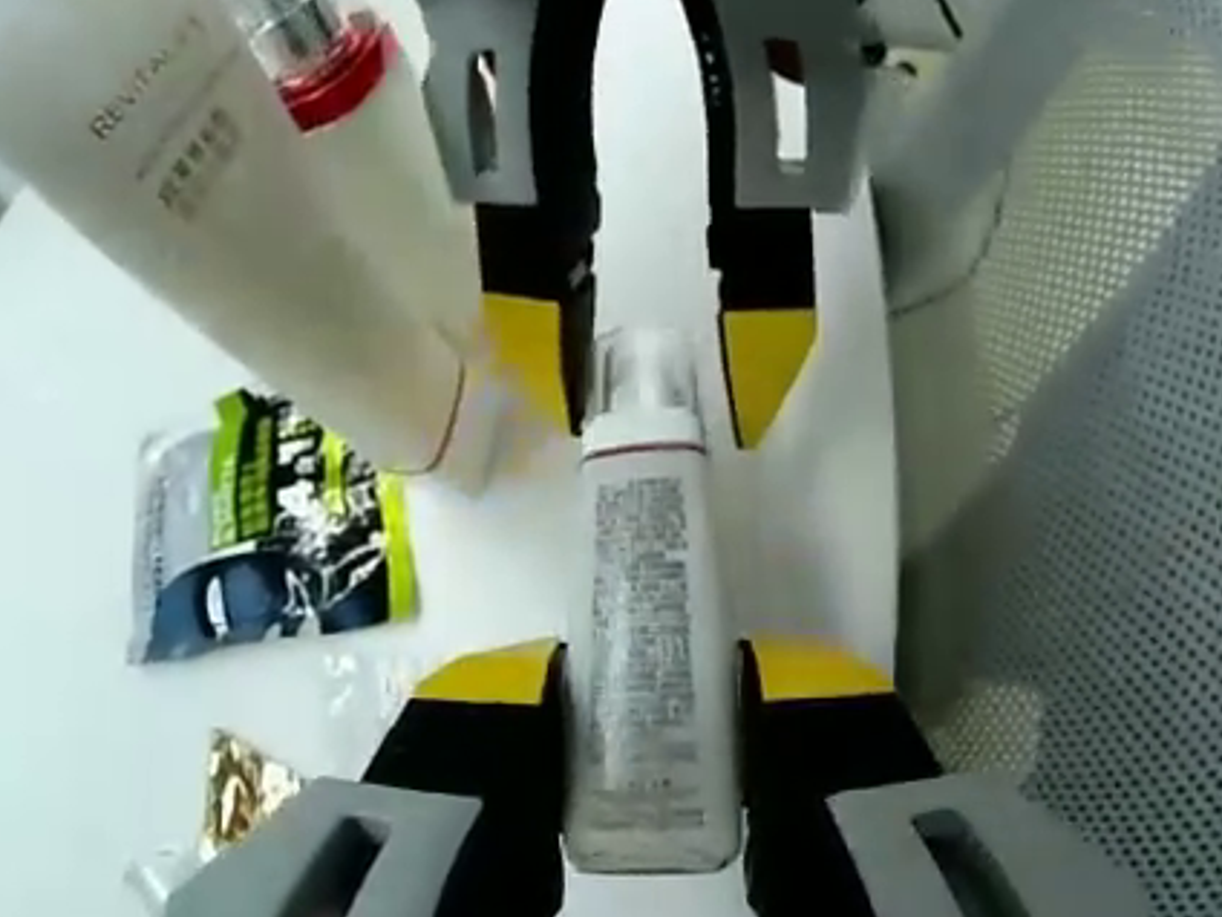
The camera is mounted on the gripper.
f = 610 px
what is distance between the cream tube at (x=240, y=148) and the slim bottle at (x=649, y=638)
Answer in metres.
0.115 metres
Order the sachet at (x=269, y=526) and the cream tube at (x=240, y=148) by distance to the camera: which is closest?
the cream tube
More than 0.014 metres wide: is that true of the slim bottle at (x=649, y=638)? Reply YES or NO.
YES
How far away does the red collar at (x=332, y=85) sit from the point where this was shot in metres?
0.114 metres
How far does the slim bottle at (x=649, y=638) lie from the point of view of this shot in metres?
0.098 metres
